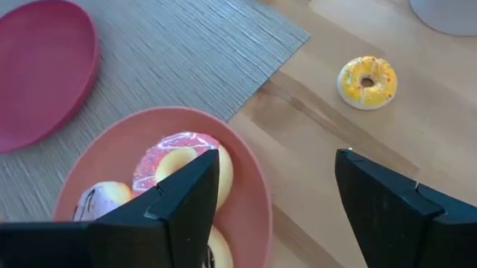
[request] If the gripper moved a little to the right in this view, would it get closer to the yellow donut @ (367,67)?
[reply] yes
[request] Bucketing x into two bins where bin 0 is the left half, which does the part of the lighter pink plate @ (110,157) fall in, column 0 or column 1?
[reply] column 0
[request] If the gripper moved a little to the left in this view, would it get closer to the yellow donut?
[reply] no
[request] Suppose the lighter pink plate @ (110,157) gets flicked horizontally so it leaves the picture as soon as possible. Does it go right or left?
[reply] left
